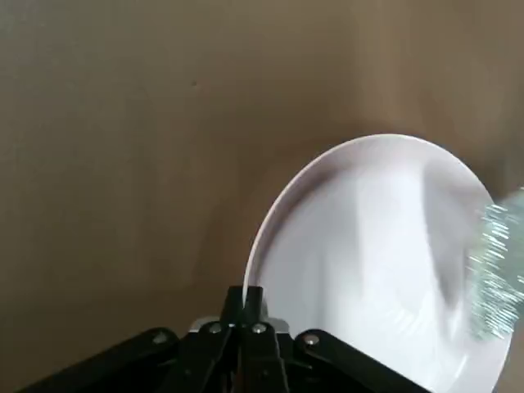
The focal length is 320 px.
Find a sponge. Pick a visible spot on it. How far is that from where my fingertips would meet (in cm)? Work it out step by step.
Where the fingertips would meet: at (246, 304), depth ≈ 15.6 cm
Sponge: at (499, 274), depth ≈ 18.8 cm
Ahead = object depth - fingertip depth = 18.8 - 15.6 = 3.2 cm
Right of the fingertips ≈ 14.9 cm
Down from the fingertips ≈ -0.7 cm
Total distance = √(ahead² + right² + down²) = √(3.2² + 14.9² + (-0.7)²) = 15.3 cm
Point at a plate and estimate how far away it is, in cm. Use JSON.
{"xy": [376, 263], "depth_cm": 18.5}
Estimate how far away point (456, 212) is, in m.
0.197
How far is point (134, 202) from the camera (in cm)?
15.1
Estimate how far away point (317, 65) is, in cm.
18.9
